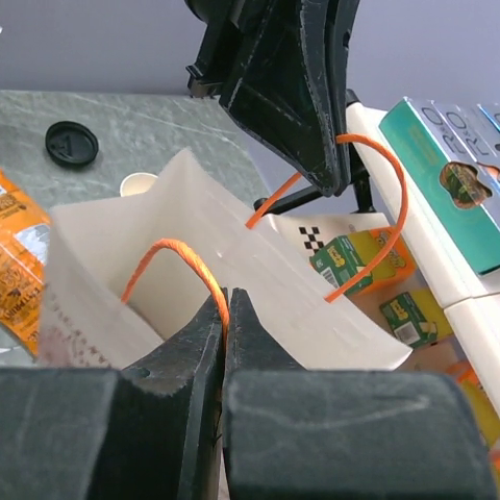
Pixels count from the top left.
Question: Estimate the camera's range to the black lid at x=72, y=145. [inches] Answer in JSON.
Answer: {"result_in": 30.0}

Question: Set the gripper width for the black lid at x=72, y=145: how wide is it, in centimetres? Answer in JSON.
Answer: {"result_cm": 9.2}

